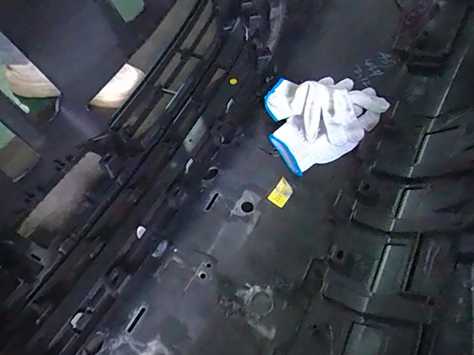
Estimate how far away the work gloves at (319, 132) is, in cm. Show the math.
Edges: (264, 104), (390, 104)
Real size ≈ 19.8 cm
Size in the image = 390 - 264 = 126 px
Focal length ≈ 350 px
Depth = focal length * real size / size in the image = 350 * 19.8 / 126 = 55.0 cm
